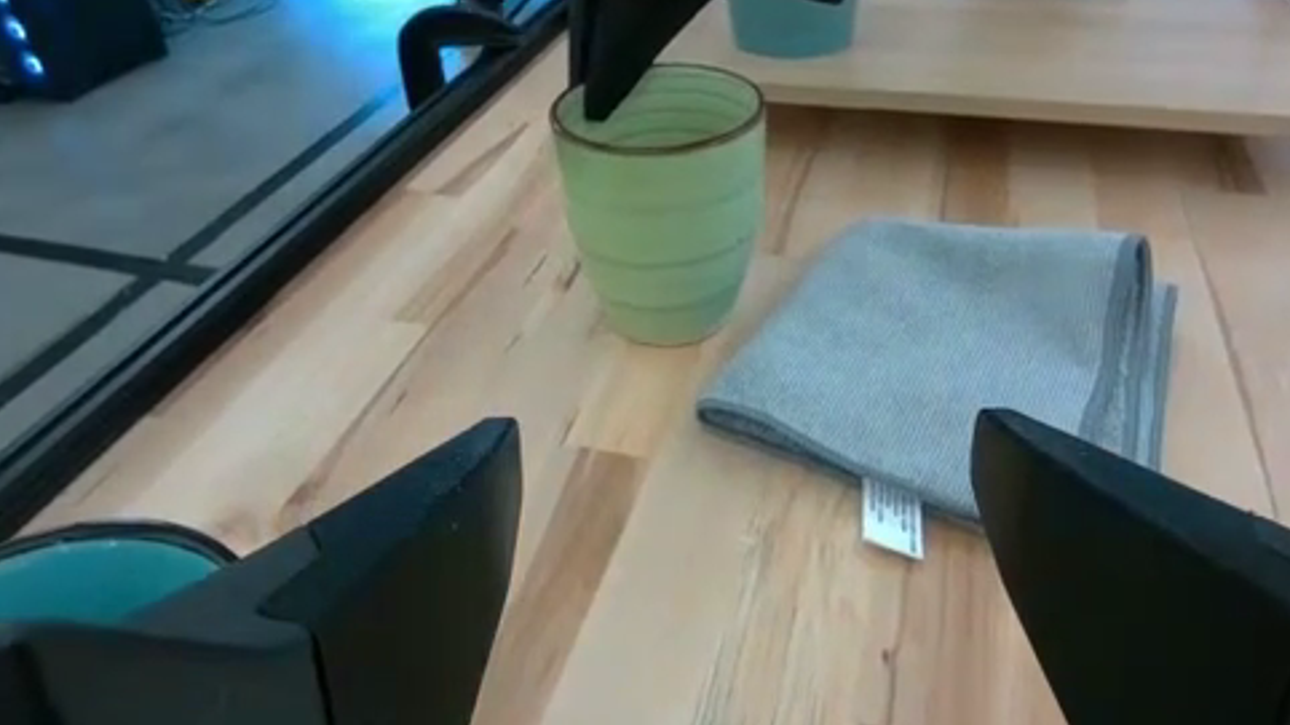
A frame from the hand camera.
Input: From the camera's viewpoint, would 'go right of the light green mug at [659, 207]' be a good hint for finding the teal-blue mug at [25, 571]?
Output: No
Input: To drag the teal-blue mug at [25, 571] away from the light green mug at [659, 207], should I pull it rightward in the picture?
Output: No
